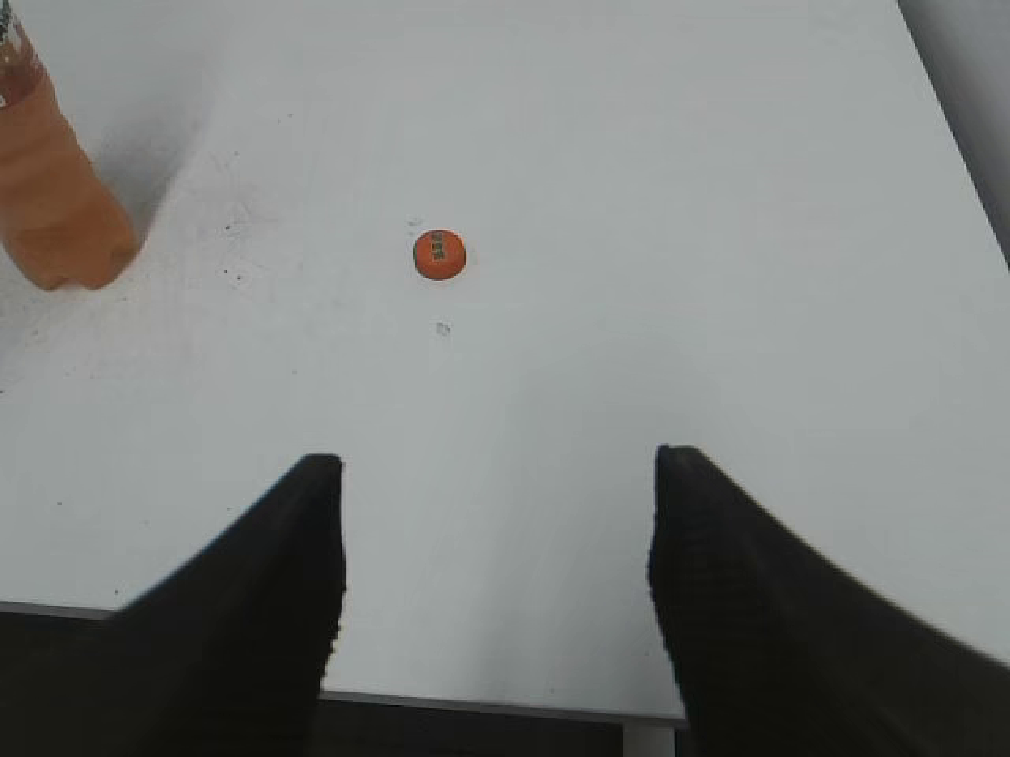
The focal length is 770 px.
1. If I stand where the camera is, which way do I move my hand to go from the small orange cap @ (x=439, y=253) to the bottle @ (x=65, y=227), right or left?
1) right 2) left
2) left
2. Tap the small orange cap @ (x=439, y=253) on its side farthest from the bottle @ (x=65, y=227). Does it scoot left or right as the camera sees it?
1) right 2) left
2) left
